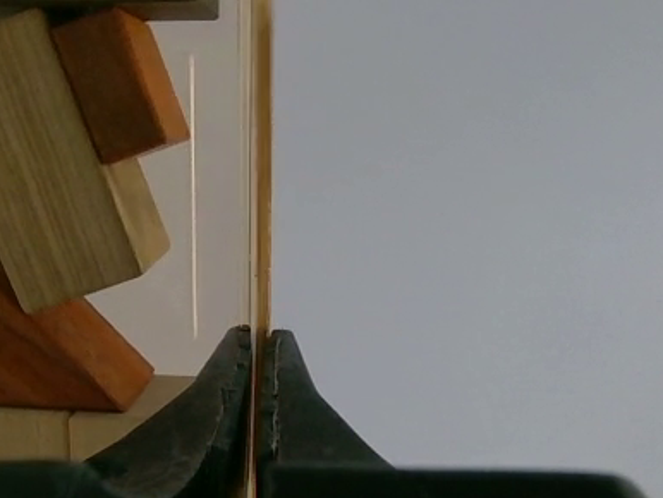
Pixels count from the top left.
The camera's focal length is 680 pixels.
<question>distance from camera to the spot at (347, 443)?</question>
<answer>8.4 centimetres.</answer>
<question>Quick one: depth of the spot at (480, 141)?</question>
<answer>58.7 centimetres.</answer>
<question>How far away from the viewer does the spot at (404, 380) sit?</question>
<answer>67.7 centimetres.</answer>
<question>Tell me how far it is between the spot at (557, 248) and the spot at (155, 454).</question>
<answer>59.0 centimetres.</answer>
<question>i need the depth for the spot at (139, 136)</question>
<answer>13.7 centimetres.</answer>
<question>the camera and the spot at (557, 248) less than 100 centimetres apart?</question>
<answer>Yes.</answer>
